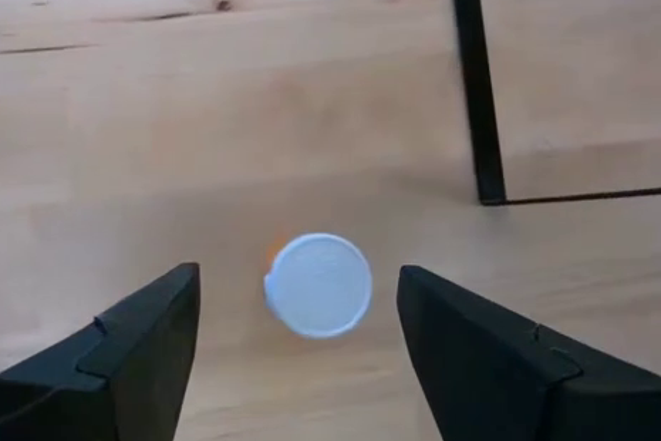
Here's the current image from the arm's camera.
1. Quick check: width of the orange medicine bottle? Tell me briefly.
3 centimetres
